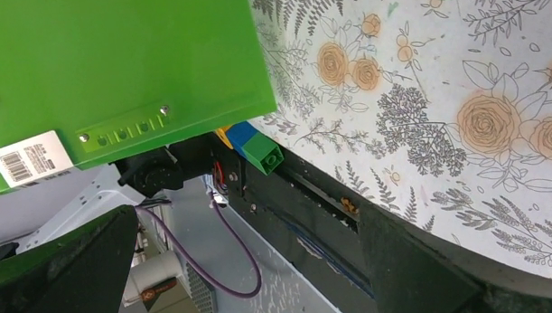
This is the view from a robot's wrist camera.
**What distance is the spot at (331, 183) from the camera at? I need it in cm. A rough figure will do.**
roughly 44 cm

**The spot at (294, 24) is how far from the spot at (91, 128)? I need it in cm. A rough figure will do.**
roughly 23 cm

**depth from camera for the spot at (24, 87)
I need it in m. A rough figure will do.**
roughly 0.35 m

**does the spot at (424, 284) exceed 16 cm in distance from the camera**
nope

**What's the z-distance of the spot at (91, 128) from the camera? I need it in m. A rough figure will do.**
roughly 0.38 m

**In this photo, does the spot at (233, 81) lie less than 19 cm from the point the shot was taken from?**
nope

